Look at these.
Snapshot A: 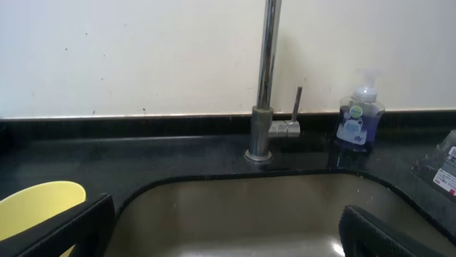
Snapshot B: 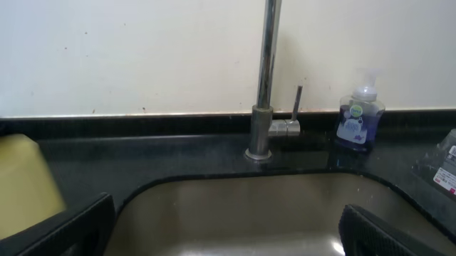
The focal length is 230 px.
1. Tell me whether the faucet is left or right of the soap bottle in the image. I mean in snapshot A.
left
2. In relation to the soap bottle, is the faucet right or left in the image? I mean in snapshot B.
left
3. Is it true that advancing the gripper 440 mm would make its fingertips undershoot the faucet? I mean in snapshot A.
no
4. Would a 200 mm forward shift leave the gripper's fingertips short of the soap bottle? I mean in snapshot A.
yes
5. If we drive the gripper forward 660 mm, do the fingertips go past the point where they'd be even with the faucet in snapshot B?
yes
